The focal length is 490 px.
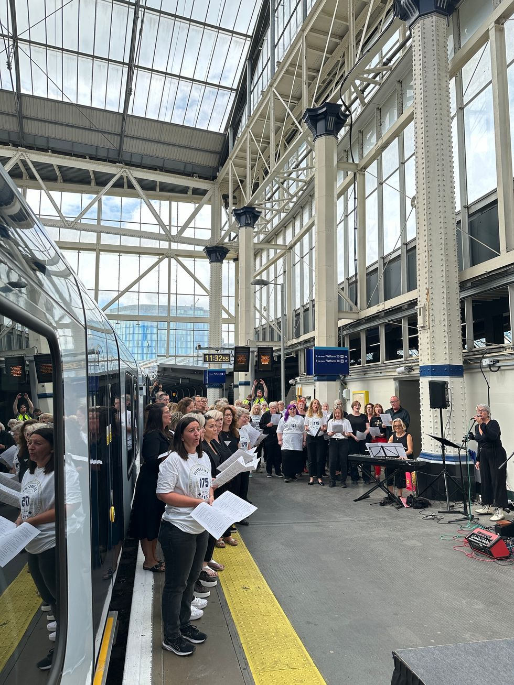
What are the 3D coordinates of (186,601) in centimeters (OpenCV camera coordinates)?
(-56, 205, 385)

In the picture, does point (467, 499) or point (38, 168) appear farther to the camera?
point (38, 168)

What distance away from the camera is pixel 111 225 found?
3384 cm

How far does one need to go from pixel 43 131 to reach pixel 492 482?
2975 centimetres

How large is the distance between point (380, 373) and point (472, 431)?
4.68 meters

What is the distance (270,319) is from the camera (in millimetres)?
27703

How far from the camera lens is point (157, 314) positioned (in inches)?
1378

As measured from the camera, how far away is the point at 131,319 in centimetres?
3378

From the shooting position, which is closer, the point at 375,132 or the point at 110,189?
the point at 375,132

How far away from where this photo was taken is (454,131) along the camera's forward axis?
11234mm

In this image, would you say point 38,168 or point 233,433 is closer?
point 233,433

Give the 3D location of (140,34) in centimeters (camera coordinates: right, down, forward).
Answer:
(-594, -1574, 2489)

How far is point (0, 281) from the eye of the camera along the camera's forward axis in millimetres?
1563

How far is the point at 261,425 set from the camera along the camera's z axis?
39.7 ft

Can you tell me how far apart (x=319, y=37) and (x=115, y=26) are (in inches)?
523

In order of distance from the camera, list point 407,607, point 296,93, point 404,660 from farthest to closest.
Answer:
point 296,93 > point 407,607 > point 404,660

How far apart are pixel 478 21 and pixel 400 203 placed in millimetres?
4391

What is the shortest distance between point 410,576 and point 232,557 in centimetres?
206

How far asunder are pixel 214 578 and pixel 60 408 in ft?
12.2

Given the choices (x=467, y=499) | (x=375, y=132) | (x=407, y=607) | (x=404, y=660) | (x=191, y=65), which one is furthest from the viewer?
(x=191, y=65)

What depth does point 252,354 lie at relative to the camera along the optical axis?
22.0 m

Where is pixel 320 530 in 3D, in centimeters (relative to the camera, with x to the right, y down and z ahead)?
(91, 268, 695)

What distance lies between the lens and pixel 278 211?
23328mm
